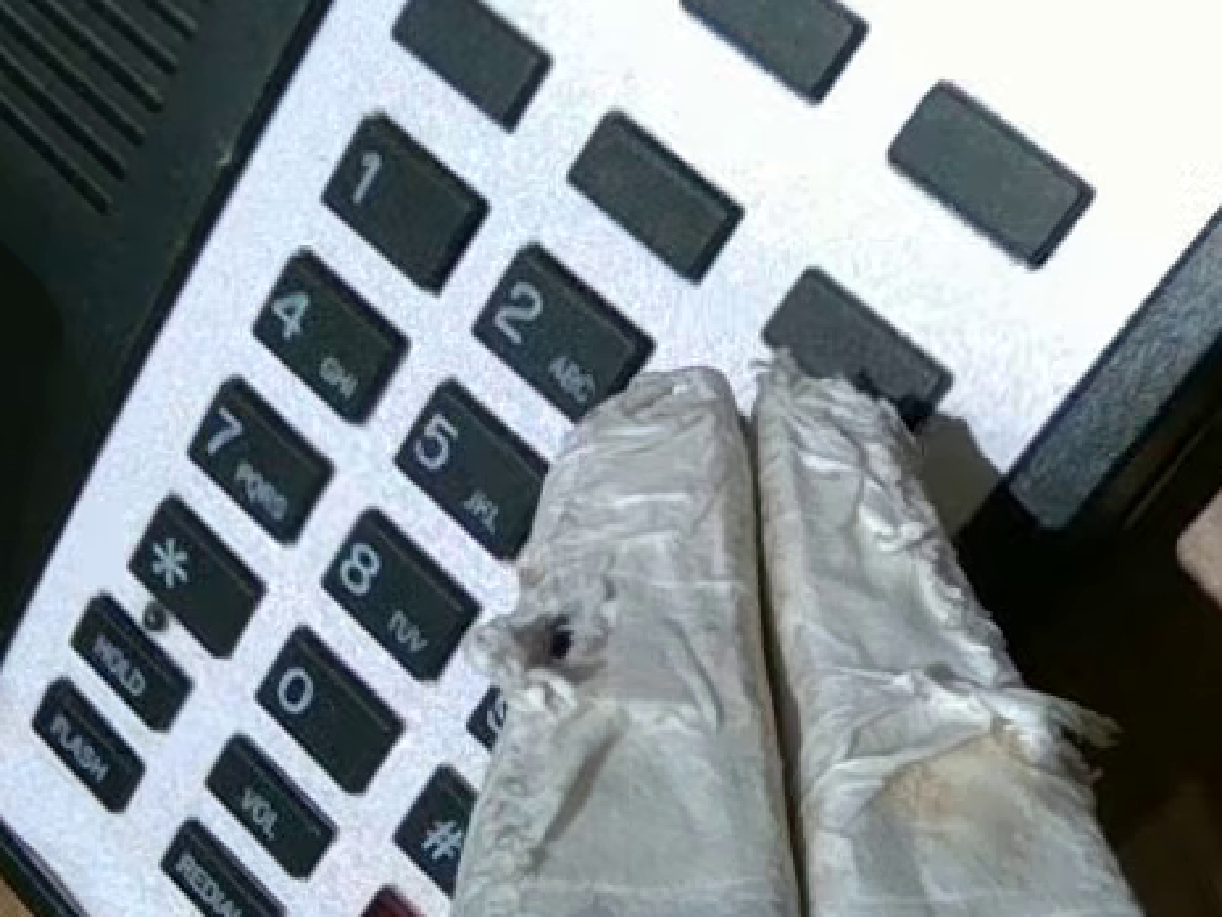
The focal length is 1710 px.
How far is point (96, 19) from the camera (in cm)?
16.7
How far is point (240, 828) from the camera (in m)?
0.17
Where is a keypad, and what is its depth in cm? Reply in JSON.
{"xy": [393, 591], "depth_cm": 16.1}
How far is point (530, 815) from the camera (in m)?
0.09
